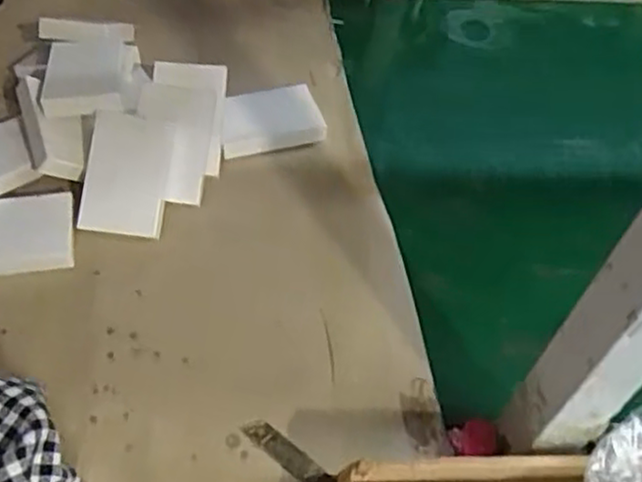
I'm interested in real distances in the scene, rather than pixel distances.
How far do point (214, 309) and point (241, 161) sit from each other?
17.2 centimetres

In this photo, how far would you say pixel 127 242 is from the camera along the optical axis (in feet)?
2.17

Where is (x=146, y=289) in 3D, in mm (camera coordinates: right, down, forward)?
(-156, 43, 645)

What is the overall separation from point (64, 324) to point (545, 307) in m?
0.42

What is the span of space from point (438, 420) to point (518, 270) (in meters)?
0.17

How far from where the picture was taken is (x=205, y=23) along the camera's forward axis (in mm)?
903

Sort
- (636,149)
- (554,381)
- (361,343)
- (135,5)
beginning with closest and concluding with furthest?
(554,381), (361,343), (636,149), (135,5)

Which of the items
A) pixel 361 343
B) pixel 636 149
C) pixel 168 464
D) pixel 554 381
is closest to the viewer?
pixel 554 381

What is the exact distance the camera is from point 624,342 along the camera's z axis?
1.319 feet

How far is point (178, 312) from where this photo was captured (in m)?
0.64

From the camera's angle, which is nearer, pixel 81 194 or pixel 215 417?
pixel 215 417

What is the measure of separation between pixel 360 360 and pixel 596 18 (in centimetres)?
75.1

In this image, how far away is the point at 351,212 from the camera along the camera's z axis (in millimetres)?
704

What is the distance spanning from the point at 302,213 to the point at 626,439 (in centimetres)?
34.4

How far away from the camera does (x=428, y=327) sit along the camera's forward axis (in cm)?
66.5

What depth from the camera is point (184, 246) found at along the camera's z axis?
0.67 meters

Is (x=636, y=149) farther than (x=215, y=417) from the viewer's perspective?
Yes

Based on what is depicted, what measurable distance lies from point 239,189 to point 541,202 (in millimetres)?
308

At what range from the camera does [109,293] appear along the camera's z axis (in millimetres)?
634

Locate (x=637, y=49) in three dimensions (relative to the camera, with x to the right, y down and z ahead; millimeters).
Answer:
(455, -275, 1046)

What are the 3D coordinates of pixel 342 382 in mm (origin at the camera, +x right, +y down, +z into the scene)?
(18, 115, 599)

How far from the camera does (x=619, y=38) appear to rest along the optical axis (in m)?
1.07

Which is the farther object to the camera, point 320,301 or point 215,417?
point 320,301
